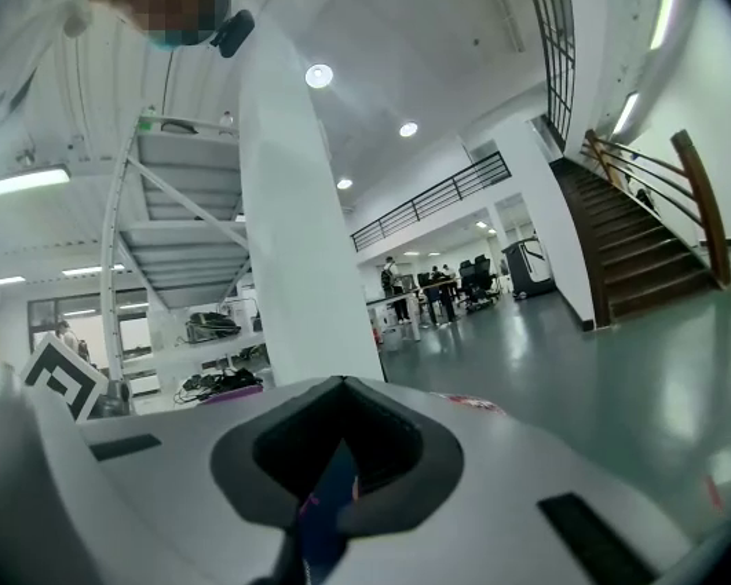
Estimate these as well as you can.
| the point at (313, 136) camera range (m) | 0.62 |
| camera-to-point at (417, 203) distance (m) | 5.09 |
| nearer to lens (the point at (463, 146) / the point at (415, 172)) | point at (463, 146) |
